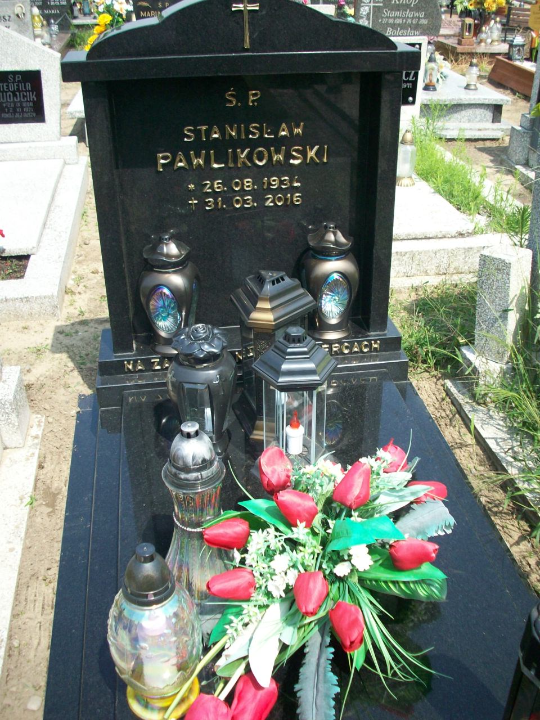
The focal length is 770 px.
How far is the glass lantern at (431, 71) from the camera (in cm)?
630.0
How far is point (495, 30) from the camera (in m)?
9.030
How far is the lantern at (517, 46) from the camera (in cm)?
805.0
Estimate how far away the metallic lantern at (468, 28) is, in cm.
950.5
